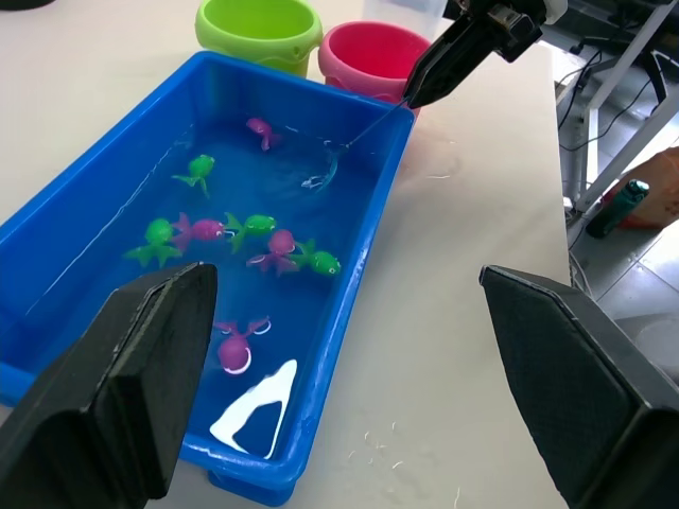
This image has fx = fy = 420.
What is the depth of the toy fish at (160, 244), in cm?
28.0
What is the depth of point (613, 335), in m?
0.06
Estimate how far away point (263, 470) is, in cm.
16.6
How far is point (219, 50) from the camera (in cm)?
35.5
